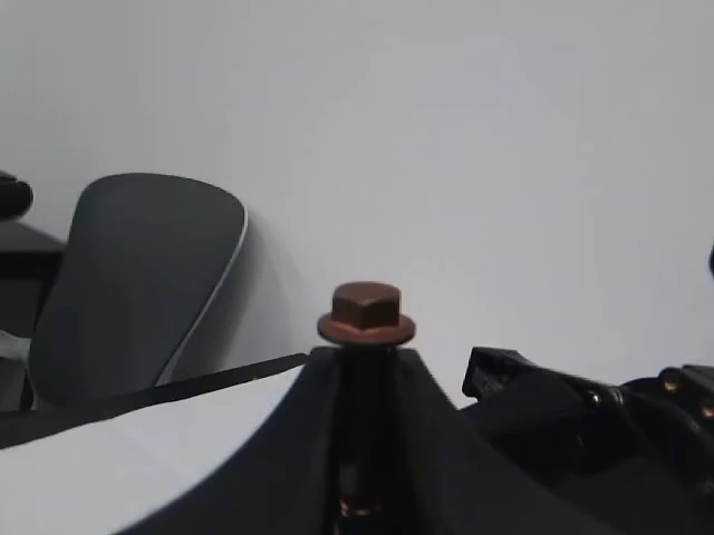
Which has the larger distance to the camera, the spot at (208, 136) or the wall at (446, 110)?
the spot at (208, 136)

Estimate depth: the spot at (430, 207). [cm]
82.8 cm

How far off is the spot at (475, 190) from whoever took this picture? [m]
0.789 m

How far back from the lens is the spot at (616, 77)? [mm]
686 mm

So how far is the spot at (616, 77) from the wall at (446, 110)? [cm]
22.4 cm

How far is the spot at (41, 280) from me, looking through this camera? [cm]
129.1 cm

